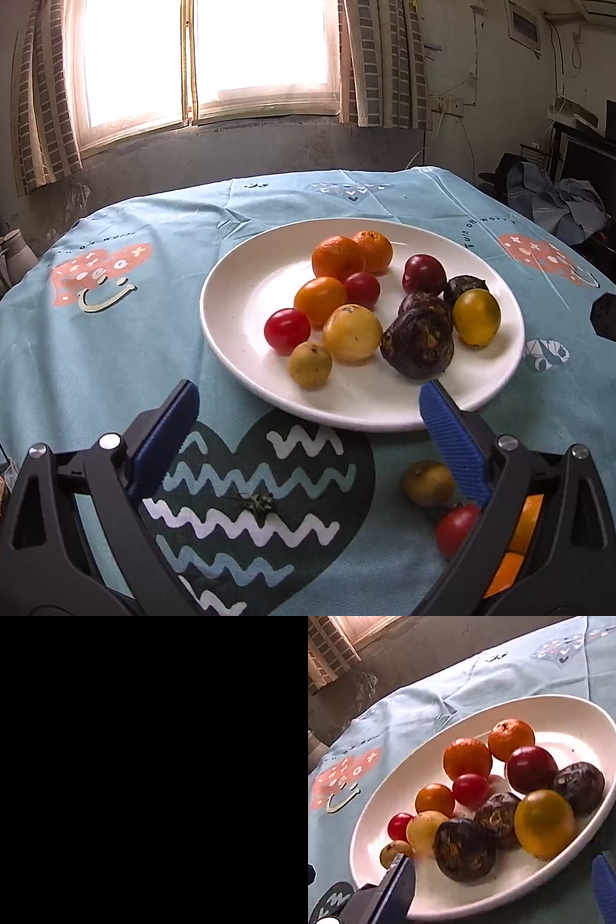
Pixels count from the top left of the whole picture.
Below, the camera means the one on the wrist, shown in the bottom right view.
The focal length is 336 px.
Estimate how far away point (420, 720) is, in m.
0.528
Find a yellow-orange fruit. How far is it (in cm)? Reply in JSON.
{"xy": [544, 815], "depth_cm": 20.3}
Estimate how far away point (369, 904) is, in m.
0.086
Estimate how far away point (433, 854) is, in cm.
24.9
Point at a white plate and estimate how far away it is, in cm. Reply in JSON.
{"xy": [598, 723], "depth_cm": 27.7}
